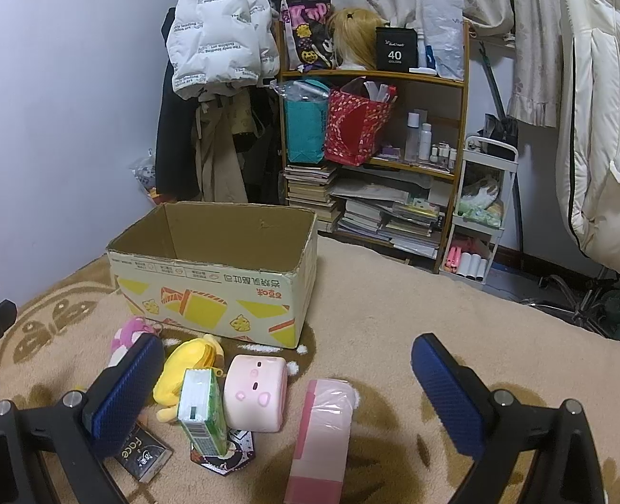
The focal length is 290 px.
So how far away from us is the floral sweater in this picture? I don't see any floral sweater in this image.
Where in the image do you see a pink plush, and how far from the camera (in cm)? (124, 337), 28.0 centimeters
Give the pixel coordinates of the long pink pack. (321, 439)
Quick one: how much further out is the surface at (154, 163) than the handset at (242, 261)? I don't see any handset in this image.
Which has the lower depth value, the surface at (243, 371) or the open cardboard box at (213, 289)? The surface at (243, 371) is the nearer one.
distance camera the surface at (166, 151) Its depth is about 103.8 centimeters.
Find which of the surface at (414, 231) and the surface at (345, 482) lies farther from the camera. The surface at (414, 231) is deeper.
